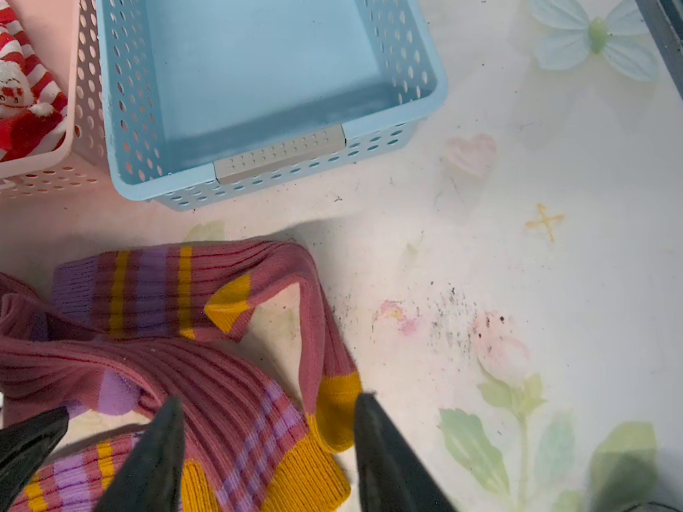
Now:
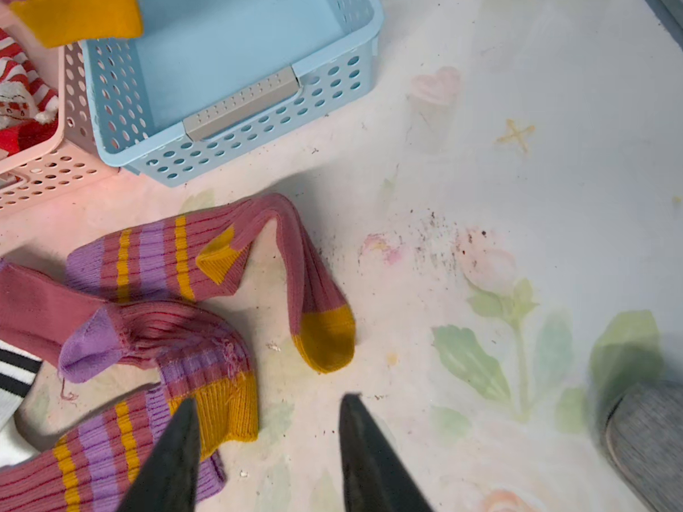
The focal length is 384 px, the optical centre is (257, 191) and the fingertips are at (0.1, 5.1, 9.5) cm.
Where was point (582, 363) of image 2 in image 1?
[582, 467]
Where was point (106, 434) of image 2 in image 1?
[85, 475]
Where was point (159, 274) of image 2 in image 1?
[158, 306]
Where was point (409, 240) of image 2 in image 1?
[426, 313]
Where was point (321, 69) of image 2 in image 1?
[371, 134]
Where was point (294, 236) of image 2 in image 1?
[317, 301]
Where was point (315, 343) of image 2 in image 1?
[324, 413]
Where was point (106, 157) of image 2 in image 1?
[122, 187]
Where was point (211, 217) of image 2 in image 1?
[220, 253]
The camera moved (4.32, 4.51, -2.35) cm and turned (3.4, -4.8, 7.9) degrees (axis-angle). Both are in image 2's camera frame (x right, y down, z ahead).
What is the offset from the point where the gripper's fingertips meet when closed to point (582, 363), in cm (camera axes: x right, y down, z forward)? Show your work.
In image 1: (582, 467)
Lens distortion: small
With the camera's turn undone = (582, 467) rotated by (-3.4, 4.8, -7.9) degrees = (701, 472)
Shift in x = 701 − 582 = 119 px
Pixels from centre = 701 − 257 = 444 px
Depth = (focal length × move right − pixels from centre × move ahead) / shift = (384 × 4.32 − 444 × (-2.35)) / 119 = (1658.88 − (-1043.4)) / 119 = 2702.28 / 119 = 22.7 cm
Right of the camera ≈ 19.3 cm
Down from the camera ≈ 9.5 cm
Offset = (right, down, depth) − fingertips = (19.3, 9.5, 22.7) − (0.1, 5.1, 9.5) = (19.2, 4.4, 13.2) cm
Between the fingers? no
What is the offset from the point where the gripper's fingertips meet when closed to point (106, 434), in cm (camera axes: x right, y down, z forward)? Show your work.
In image 1: (85, 475)
Lens distortion: small
With the camera's turn undone = (85, 475) rotated by (-3.4, 4.8, -7.9) degrees = (157, 522)
Shift in y = 522 − 434 = 88 px
Pixels from centre = 522 − 191 = 331 px
Depth = (focal length × move down − pixels from centre × move ahead) / shift = (384 × 4.51 − 331 × (-2.35)) / 88 = (1731.84 − (-777.85)) / 88 = 2509.69 / 88 = 28.5 cm
Right of the camera ≈ -11.3 cm
Down from the camera ≈ 16.8 cm
Offset = (right, down, depth) − fingertips = (-11.3, 16.8, 28.5) − (0.1, 5.1, 9.5) = (-11.4, 11.7, 19.0) cm
Between the fingers? no
